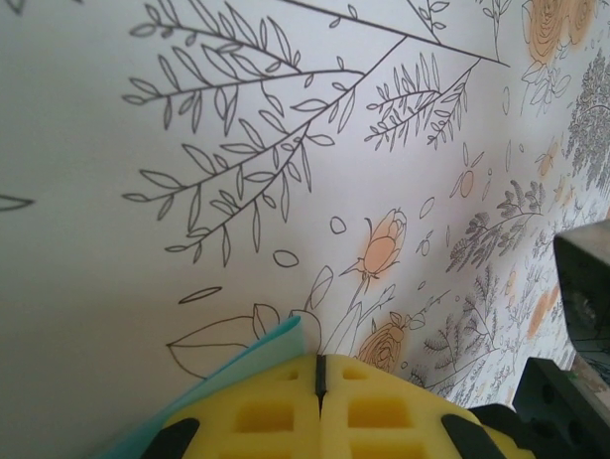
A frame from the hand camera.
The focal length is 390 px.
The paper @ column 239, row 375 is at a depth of 77 millimeters.
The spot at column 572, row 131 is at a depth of 208 millimeters.
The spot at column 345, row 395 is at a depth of 70 millimeters.
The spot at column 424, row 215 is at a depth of 113 millimeters.
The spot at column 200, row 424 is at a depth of 61 millimeters.
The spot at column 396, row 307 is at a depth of 117 millimeters.
